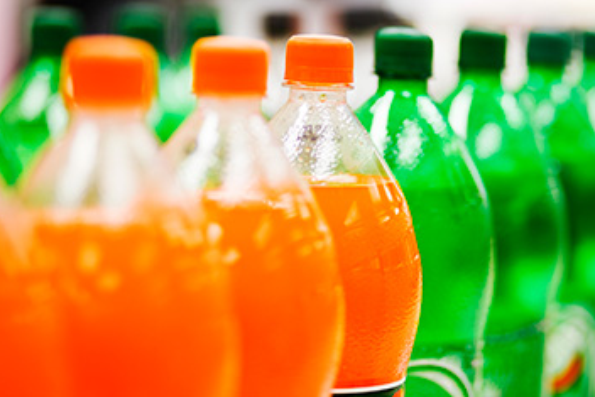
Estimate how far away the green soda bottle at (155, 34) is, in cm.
132.3
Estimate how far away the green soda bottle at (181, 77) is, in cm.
135.5
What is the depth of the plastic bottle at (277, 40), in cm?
152.7
